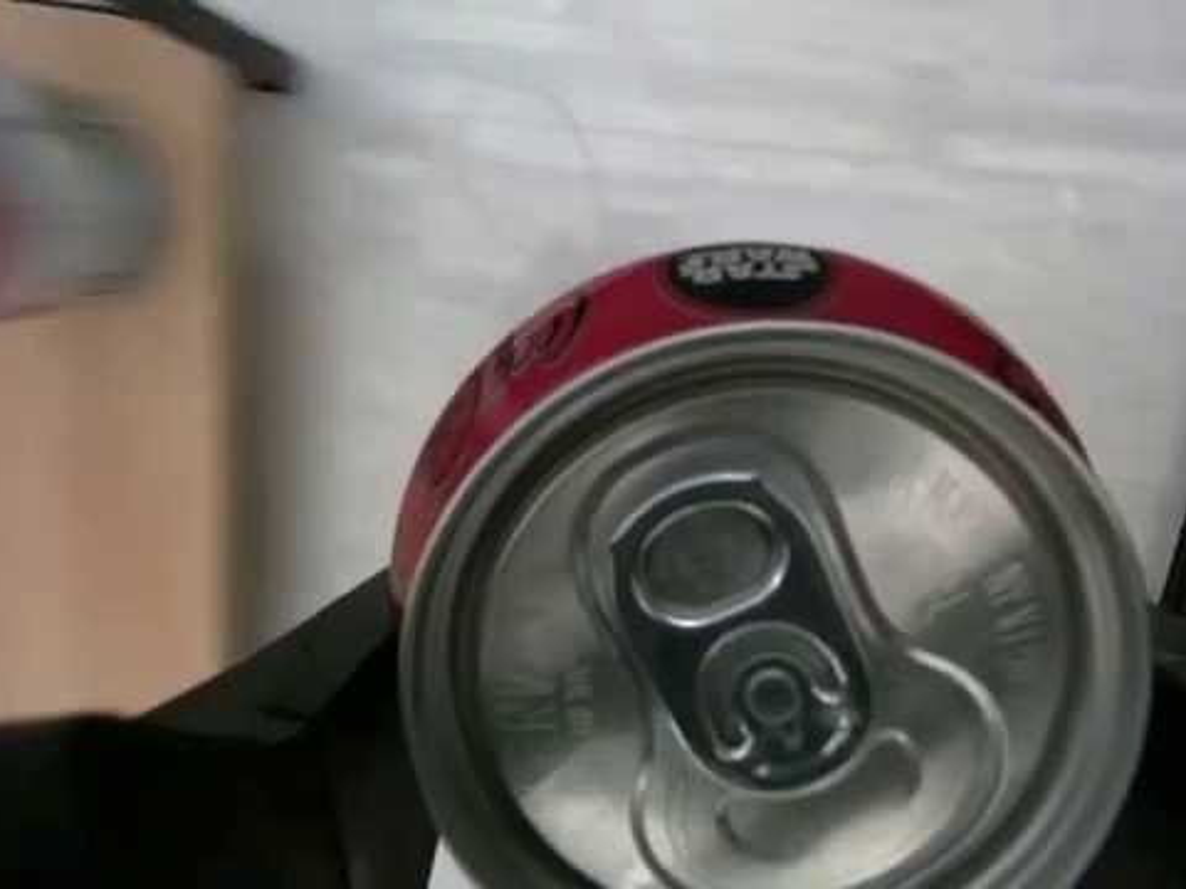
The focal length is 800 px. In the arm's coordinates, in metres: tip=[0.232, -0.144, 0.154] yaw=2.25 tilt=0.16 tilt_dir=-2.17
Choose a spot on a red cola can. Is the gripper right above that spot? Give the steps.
Red cola can: pixel (777, 593)
Where the gripper would land: (729, 581)
Error right in the image ≈ 0.002 m
Error up in the image ≈ 0.015 m
Image right, in the arm's axes = (cos(yaw), sin(yaw)) = (cos(2.25), sin(2.25)) = (-0.628, 0.778)
Image up, in the arm's axes = (-sin(yaw), cos(yaw)) = (-0.778, -0.628)
Move = error right × image right + error up × image up = 0.002 × (-0.628, 0.778) + 0.015 × (-0.778, -0.628) = (-0.013, -0.008) m
New position = tip + move = (0.232, -0.144) + (-0.013, -0.008) = (0.219, -0.152) m
Distance to move = √((-0.013)² + (-0.008)²) = 0.015 m
Lined up (within 0.02 m)? 0.015 < 0.02, so yes
